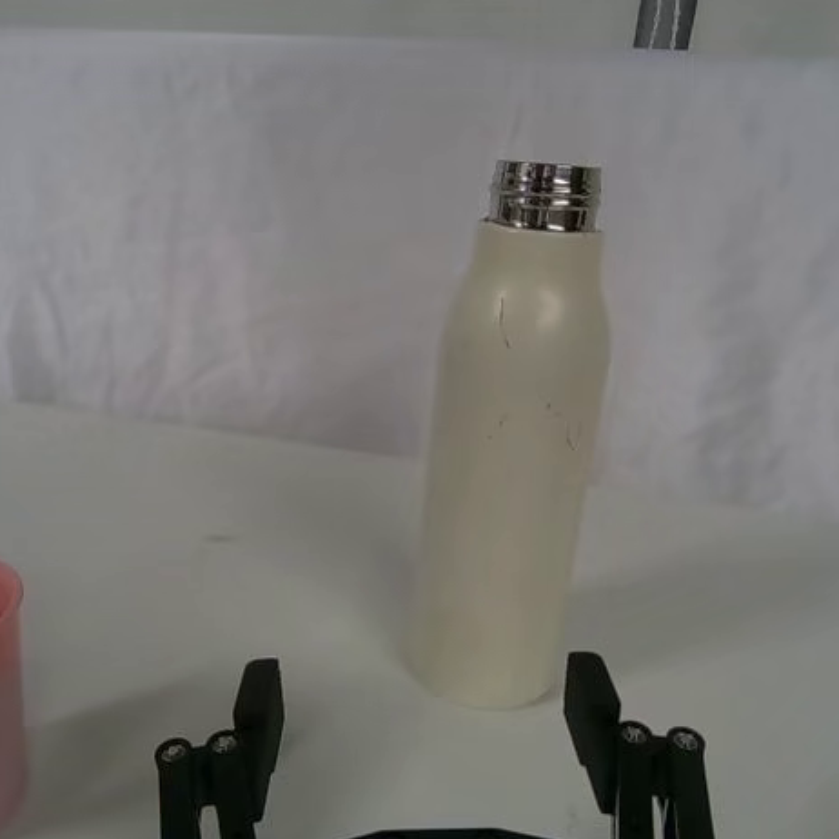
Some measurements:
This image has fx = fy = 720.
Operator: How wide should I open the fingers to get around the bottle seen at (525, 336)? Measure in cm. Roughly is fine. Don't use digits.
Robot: Six centimetres
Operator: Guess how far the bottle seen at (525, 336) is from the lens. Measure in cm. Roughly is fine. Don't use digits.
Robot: Twenty-five centimetres
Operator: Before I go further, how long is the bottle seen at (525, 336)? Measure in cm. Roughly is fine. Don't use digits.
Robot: Twenty-three centimetres
